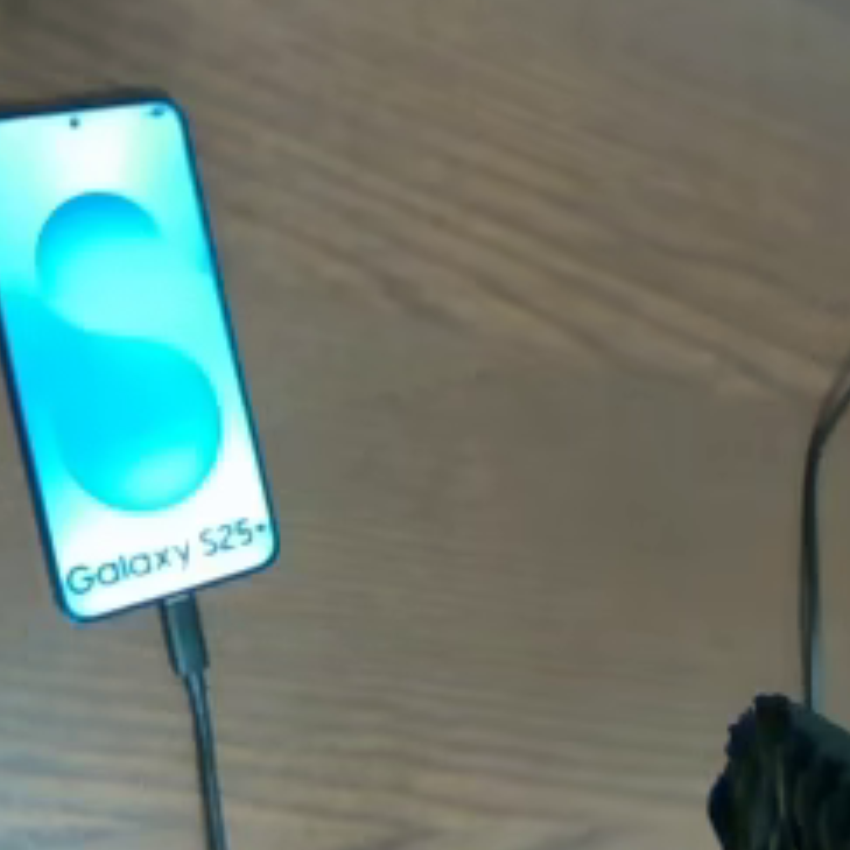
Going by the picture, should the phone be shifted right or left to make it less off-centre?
right
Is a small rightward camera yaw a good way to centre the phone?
no
